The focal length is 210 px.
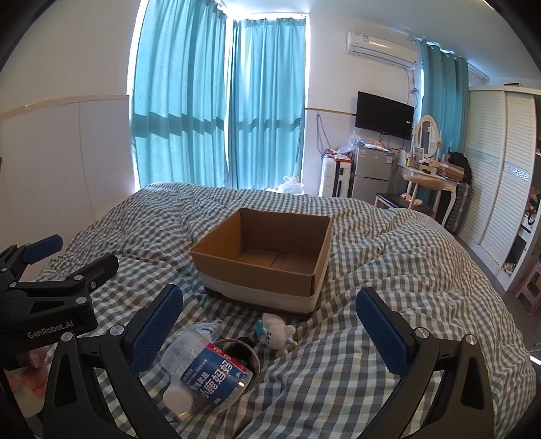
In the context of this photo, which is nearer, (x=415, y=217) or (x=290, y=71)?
(x=415, y=217)

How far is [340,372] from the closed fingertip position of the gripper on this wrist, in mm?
139

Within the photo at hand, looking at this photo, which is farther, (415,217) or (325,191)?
(325,191)

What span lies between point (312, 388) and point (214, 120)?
2.335 m

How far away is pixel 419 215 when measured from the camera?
70.5 centimetres

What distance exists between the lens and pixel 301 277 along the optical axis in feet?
0.927

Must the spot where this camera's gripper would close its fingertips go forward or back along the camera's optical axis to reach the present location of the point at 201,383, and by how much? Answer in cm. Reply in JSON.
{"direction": "forward", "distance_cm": 2.4}

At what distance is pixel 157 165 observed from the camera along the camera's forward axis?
1.252 meters

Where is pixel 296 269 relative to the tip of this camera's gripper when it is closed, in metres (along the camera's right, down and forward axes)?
(0.054, 0.058, 0.317)

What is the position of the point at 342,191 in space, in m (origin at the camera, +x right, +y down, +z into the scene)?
(0.735, -0.359, 2.021)

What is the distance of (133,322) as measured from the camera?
6.4cm

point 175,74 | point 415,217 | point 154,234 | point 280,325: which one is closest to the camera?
point 280,325

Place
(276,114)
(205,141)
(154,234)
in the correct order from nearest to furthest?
(154,234) < (205,141) < (276,114)

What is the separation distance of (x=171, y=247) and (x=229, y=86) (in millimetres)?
2351

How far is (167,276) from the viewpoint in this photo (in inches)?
14.09

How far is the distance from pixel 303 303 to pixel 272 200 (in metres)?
0.508

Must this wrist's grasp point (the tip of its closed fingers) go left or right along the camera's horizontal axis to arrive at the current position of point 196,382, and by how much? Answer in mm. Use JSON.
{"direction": "left", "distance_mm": 74}

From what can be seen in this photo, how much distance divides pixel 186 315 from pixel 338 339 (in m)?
0.249

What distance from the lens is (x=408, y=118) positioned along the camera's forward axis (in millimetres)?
1805

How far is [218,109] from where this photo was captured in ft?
6.557

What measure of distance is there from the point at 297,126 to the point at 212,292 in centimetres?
235.6

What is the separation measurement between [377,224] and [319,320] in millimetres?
463

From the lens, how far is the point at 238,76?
2.010m

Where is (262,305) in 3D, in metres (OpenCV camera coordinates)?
(-0.014, 0.134, 0.340)

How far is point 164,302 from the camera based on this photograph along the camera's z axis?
0.082m

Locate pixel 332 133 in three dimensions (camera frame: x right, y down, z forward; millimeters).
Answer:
(708, -1065, 2148)
